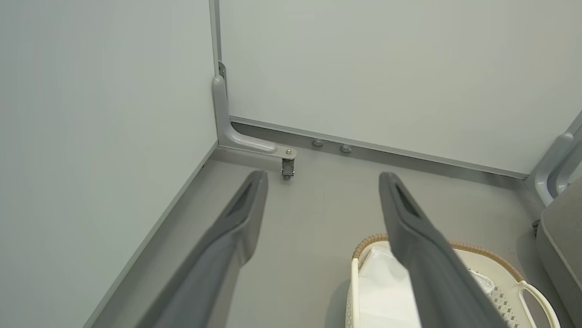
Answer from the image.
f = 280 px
(1) If I drew a straight line from the basket located at (539, 311) to the spot at pixel (110, 148), how long would it be? Reply in plain English.
Solution: About 671 mm apart.
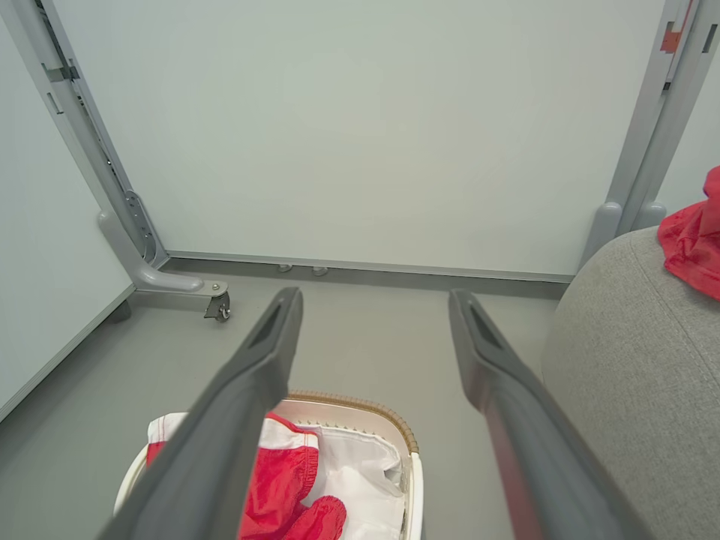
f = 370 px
(2) If I drew a straight line from the frame posts located at (669, 112) to the spot at pixel (34, 413), how long would it be? Reply in plain English.
Solution: About 1162 mm apart.
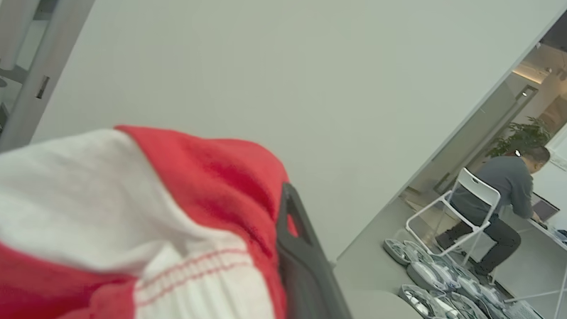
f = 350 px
(3) If I drew a straight line from the person located at (505, 192) to the spot at pixel (258, 77), how long would it be? Reply in plain English.
Solution: About 2607 mm apart.
